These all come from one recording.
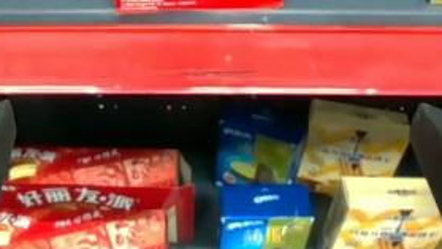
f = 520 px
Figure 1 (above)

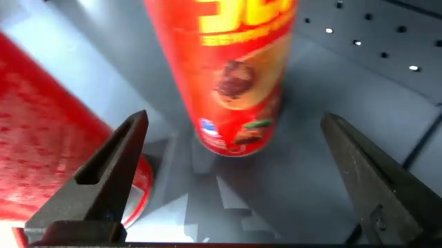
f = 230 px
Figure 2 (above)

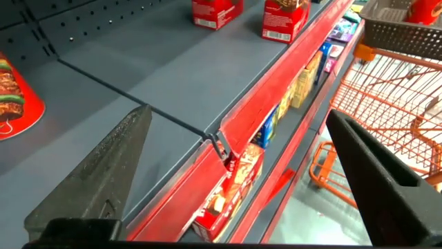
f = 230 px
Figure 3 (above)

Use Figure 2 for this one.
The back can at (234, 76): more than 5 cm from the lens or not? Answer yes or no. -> Yes
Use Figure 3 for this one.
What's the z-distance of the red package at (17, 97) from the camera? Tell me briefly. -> 21.7 cm.
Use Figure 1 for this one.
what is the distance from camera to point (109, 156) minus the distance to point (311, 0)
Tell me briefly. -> By about 26.6 cm.
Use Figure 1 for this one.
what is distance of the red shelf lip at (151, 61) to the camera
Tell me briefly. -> About 25.9 cm.
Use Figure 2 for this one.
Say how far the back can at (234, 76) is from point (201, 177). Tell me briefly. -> Best guess: 9.7 cm.
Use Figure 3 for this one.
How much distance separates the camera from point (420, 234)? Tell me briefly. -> About 6.6 cm from the camera.
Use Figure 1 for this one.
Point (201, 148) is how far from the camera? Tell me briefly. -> The depth is 67.4 cm.
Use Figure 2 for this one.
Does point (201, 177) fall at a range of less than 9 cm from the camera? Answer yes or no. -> No
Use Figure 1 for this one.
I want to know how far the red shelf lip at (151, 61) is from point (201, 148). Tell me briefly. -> The distance is about 41.9 cm.
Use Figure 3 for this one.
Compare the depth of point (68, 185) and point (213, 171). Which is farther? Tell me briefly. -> It would be point (213, 171).
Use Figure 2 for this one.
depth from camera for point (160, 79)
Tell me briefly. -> The depth is 24.8 cm.
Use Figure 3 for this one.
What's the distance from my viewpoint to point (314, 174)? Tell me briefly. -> Point (314, 174) sits about 111.3 cm away.
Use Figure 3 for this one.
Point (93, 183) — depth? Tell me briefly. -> Depth: 7.7 cm.
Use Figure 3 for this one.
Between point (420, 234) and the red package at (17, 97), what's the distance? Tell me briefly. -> Roughly 30.1 cm.
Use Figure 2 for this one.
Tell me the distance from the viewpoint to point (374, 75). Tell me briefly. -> That's 21.0 cm.
